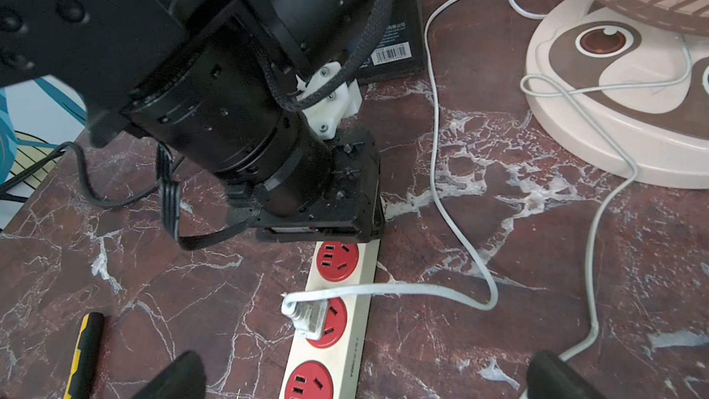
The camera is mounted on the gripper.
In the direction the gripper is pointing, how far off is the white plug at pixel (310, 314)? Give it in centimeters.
Roughly 11.3 cm.

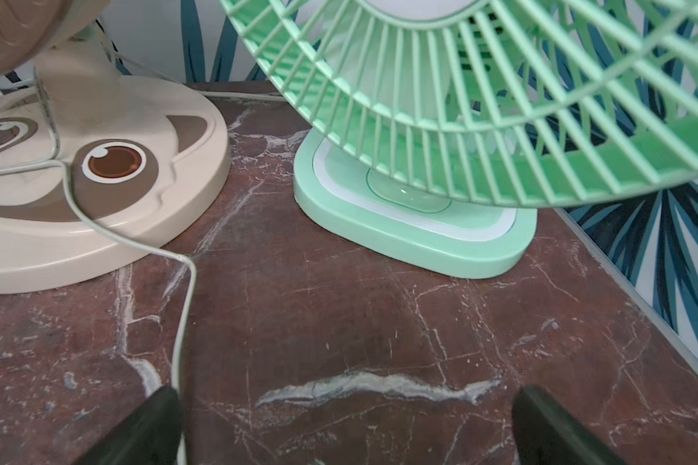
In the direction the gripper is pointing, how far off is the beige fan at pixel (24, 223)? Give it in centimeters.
Roughly 11.3 cm.

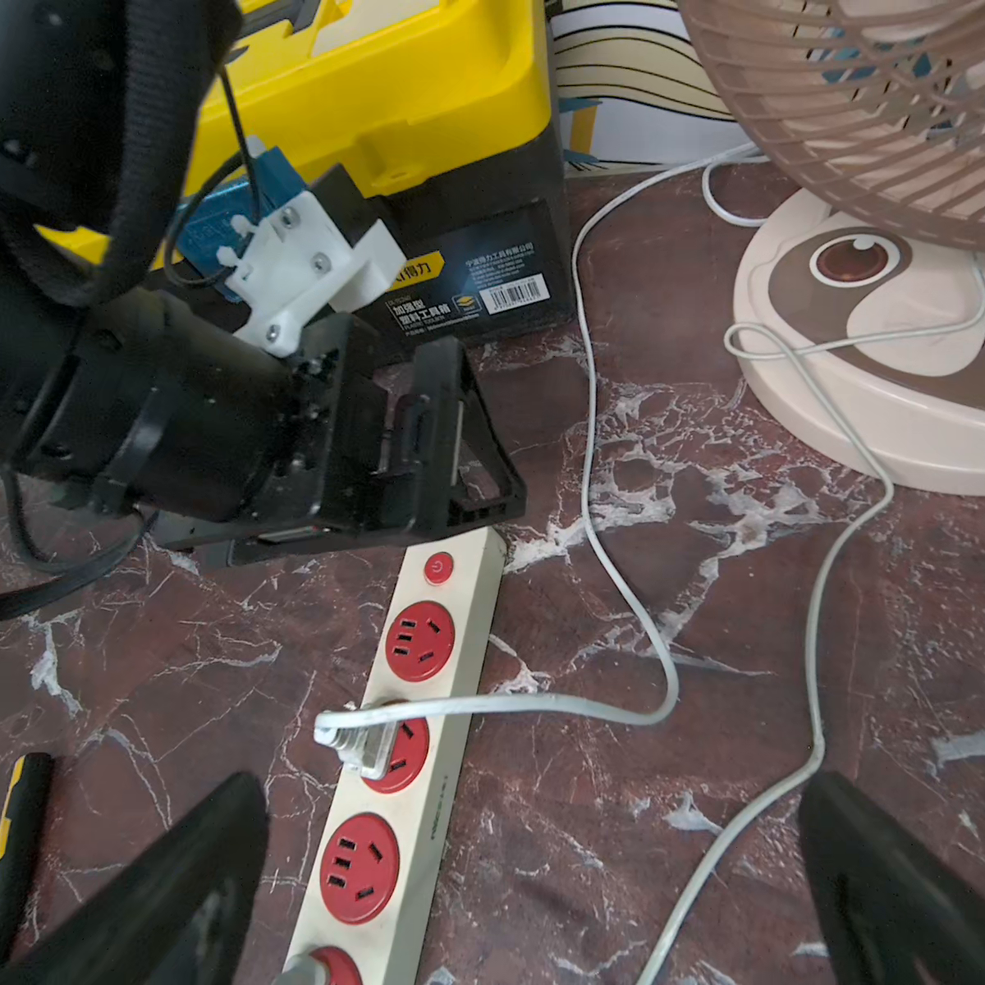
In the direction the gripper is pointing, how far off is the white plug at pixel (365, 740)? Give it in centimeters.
Roughly 10.2 cm.

